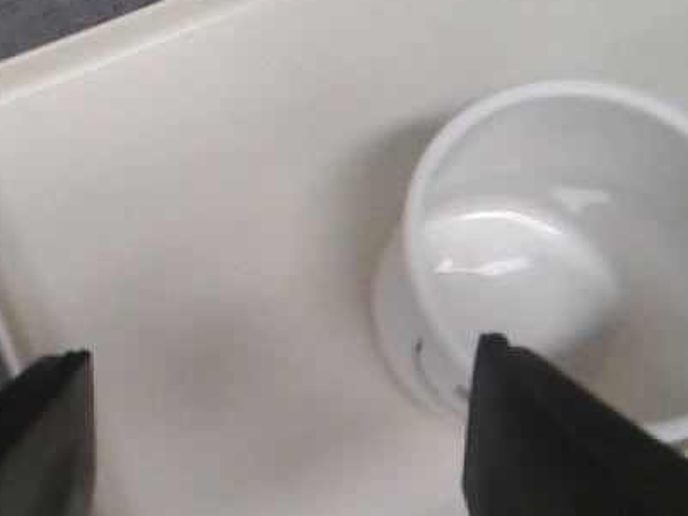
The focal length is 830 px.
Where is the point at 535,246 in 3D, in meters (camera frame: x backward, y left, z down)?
(-0.302, -0.067, -0.004)

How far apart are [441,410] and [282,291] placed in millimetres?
65

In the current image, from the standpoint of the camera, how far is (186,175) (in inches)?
11.50

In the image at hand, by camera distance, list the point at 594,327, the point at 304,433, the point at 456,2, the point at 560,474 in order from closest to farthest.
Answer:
the point at 560,474, the point at 304,433, the point at 594,327, the point at 456,2

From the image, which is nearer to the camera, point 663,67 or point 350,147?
point 350,147

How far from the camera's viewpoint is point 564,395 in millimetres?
100

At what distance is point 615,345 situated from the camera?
27.9cm

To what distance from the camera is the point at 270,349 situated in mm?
281

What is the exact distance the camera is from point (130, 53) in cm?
30.0

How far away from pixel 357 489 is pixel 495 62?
0.163 metres

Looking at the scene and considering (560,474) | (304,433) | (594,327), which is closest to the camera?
(560,474)

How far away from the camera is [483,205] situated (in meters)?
0.299

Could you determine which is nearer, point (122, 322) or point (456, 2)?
point (122, 322)

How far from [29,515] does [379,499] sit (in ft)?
0.641

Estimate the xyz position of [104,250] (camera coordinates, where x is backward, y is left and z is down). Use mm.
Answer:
(-282, 82, -3)

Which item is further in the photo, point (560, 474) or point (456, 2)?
point (456, 2)

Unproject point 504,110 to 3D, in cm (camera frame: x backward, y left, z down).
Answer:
(-21.9, -4.1, -3.8)

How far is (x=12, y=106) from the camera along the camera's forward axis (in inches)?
11.40

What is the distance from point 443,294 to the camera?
293mm

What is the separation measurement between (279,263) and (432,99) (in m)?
0.085

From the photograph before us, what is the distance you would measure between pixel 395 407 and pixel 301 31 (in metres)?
0.141

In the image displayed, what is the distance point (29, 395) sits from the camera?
98 mm

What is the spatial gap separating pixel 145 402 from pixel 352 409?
68 mm
